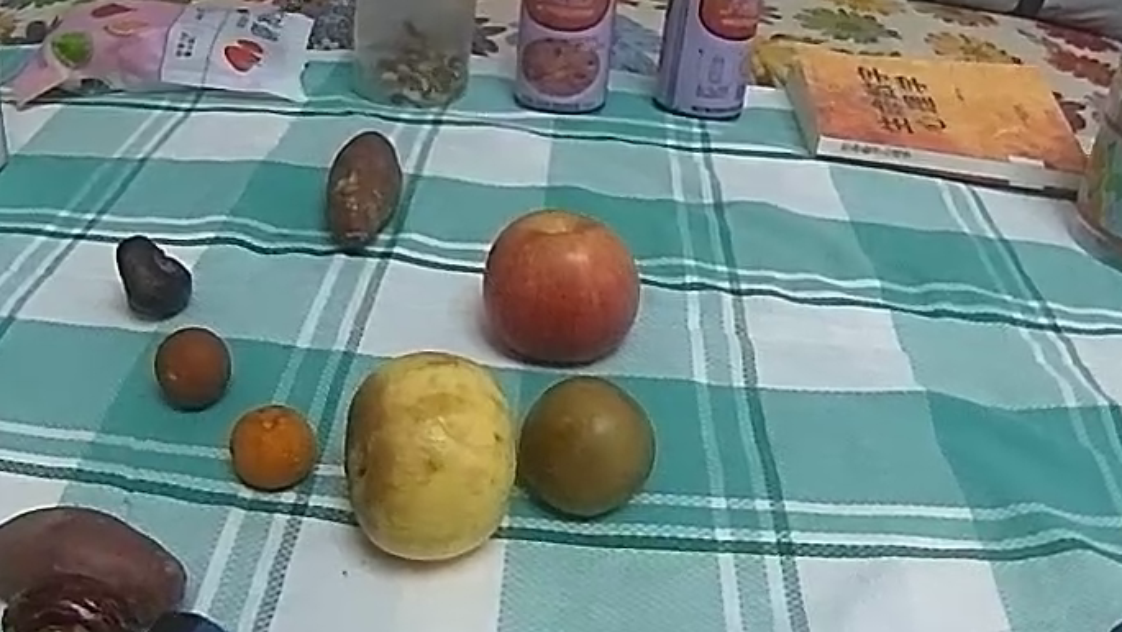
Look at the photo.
Someone wants to drag the brown-green round fruit seen at (586, 440) to the book. Do they drag it right or left in the picture? Answer: Right.
In this image, would the apple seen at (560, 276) be right or left of the book? Answer: Left.
is the brown-green round fruit seen at (586, 440) less than 2.4 cm across Answer: No.
Against the book, is the brown-green round fruit seen at (586, 440) nearer to or farther from the camera? Reply closer or farther. Answer: Closer.
Would a robot that picked up the book and carried it to the apple need to move it farther from the camera or closer to the camera? Answer: Closer.
If the apple is your reference, is the book up or down in this image? Answer: Up.
With respect to the brown-green round fruit seen at (586, 440), does the book appear down or up in the frame? Answer: Up.
